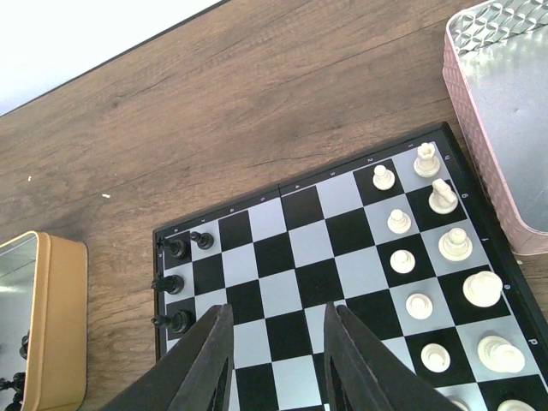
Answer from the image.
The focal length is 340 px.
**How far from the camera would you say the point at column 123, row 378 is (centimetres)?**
About 31.3 centimetres

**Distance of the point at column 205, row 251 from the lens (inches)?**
About 11.9 inches

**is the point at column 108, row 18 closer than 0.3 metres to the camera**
No

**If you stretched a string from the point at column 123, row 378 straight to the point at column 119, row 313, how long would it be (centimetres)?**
About 6.2 centimetres

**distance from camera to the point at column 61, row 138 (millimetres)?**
About 499 millimetres

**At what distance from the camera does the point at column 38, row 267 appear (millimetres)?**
About 330 millimetres

